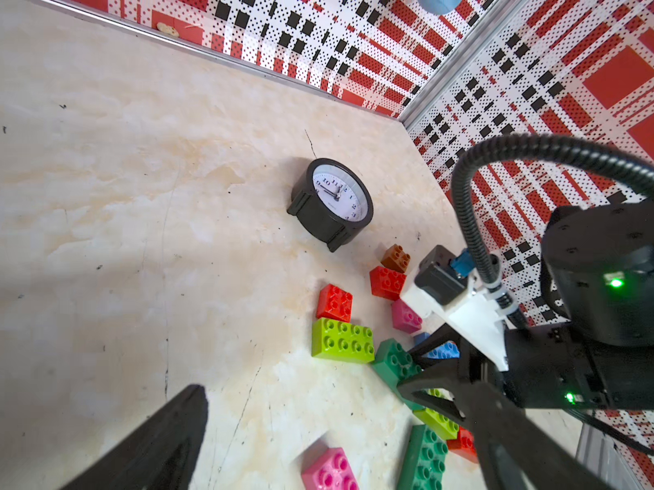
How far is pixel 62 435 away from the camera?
163 millimetres

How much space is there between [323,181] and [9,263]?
28.3cm

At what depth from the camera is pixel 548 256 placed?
17.1cm

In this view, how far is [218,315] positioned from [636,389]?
291 mm

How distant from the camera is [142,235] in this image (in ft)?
0.78

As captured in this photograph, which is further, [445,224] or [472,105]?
[472,105]

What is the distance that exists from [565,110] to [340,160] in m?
0.47

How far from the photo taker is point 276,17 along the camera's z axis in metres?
0.46

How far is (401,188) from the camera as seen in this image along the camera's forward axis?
1.761ft

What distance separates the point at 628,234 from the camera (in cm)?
14.8

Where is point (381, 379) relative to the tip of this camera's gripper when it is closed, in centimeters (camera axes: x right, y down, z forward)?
(5.7, 8.7, 20.4)

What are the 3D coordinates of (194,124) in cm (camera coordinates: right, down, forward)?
(-15.4, -13.2, 32.6)

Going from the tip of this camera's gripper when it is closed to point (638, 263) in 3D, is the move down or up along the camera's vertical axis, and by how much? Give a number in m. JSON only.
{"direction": "up", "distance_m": 0.041}

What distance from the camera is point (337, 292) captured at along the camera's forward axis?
0.965 ft

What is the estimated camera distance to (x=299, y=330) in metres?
0.27

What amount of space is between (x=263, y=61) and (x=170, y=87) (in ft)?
0.74

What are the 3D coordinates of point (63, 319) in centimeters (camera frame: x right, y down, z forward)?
(-17.2, 4.6, 18.6)

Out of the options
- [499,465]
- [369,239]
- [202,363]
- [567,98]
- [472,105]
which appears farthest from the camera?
[472,105]

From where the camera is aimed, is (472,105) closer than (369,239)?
No

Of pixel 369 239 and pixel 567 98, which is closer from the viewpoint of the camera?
pixel 369 239

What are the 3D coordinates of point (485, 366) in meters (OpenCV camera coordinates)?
(0.126, 0.090, 0.215)

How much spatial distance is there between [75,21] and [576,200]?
807mm

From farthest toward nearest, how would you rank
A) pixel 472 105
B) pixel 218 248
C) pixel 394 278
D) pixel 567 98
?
pixel 472 105
pixel 567 98
pixel 394 278
pixel 218 248

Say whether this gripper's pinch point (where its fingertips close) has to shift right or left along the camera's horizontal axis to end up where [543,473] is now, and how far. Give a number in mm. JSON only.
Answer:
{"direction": "right", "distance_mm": 46}

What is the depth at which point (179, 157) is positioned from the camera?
0.29m

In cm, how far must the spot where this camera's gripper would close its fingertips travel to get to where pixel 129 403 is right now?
16.5

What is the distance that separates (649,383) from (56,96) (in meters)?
0.49
